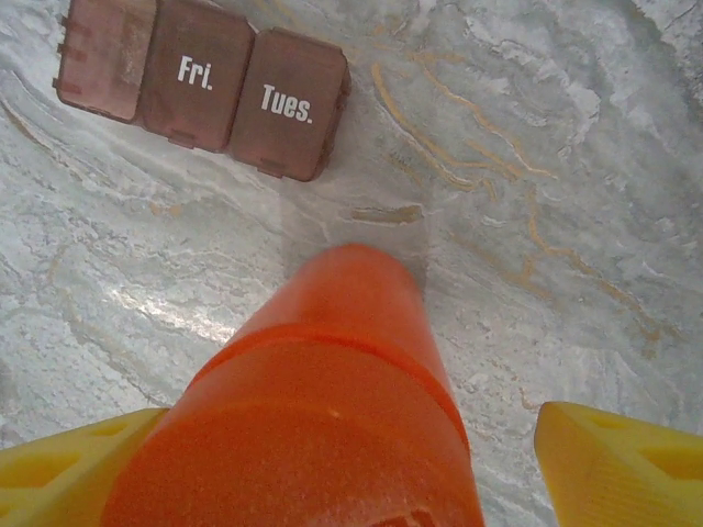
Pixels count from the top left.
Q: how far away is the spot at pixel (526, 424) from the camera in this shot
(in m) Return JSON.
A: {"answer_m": 0.162}
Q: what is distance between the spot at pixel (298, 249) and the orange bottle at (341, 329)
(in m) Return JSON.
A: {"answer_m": 0.086}
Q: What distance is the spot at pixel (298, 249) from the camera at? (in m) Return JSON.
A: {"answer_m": 0.156}
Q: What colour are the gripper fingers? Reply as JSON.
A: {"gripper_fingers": "yellow"}
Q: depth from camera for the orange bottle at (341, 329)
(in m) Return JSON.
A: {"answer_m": 0.073}
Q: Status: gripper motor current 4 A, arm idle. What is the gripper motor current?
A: 4 A
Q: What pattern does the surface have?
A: Marble-like veins and swirls
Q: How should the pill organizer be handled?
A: Gently, keeping its lids closed
